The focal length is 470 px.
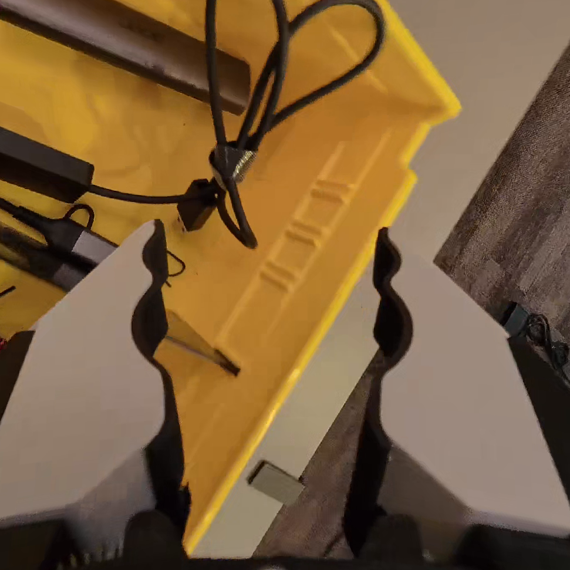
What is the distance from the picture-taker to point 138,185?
237 mm

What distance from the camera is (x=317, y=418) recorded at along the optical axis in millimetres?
340

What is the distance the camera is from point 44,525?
0.06 m

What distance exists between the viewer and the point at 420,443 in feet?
0.23

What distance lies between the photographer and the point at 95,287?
0.333 feet

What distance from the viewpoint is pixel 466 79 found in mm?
327

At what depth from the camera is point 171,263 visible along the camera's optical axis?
0.842 feet

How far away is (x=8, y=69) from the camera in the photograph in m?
0.20

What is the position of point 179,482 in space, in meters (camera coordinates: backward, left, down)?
(-0.079, 0.018, 0.033)

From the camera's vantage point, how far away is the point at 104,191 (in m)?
0.21

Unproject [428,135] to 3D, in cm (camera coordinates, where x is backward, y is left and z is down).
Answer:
(-32.4, -9.7, -10.3)
